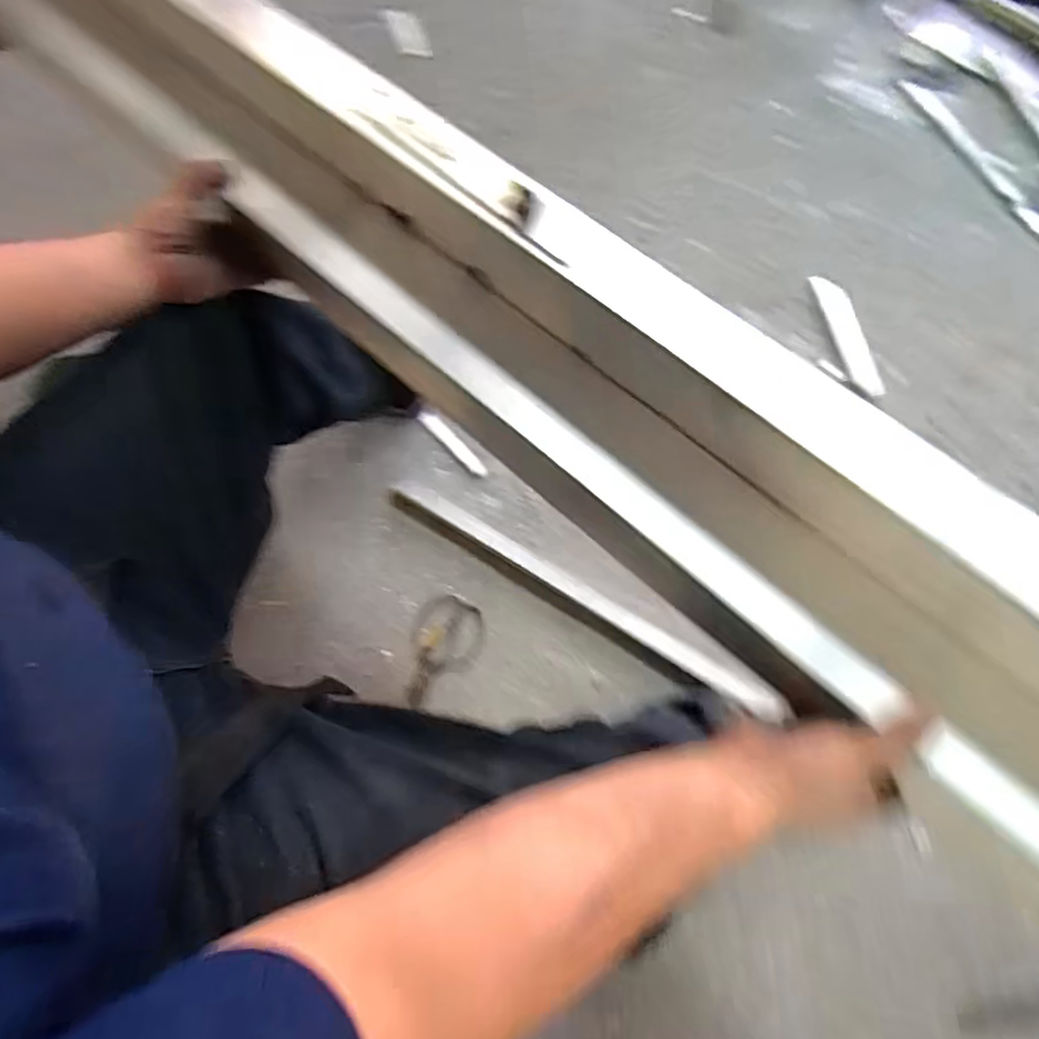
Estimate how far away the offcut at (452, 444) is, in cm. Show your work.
Edge pixels: (420, 411), (485, 477)
Physical size ≈ 14.1 cm
Size in the image = √((485 - 420)² + (477 - 411)²) = 93 px
Focal length ≈ 670 px
Distance = focal length × physical size / size in the image = 670 × 14.1 / 93 = 101.6 cm
